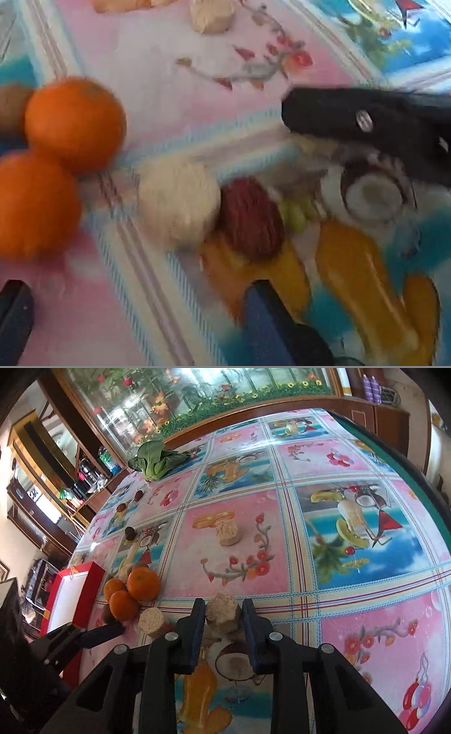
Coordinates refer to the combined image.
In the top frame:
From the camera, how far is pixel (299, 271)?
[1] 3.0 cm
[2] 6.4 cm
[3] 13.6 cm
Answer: [3] 13.6 cm
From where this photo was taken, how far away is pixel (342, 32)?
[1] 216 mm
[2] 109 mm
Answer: [1] 216 mm
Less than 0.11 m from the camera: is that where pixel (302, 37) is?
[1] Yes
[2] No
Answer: [2] No
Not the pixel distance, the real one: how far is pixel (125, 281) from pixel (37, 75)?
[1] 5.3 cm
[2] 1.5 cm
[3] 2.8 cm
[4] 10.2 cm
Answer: [4] 10.2 cm
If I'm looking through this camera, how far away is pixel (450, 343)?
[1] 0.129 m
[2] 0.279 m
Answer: [1] 0.129 m
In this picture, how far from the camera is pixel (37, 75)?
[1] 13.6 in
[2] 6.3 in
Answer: [2] 6.3 in
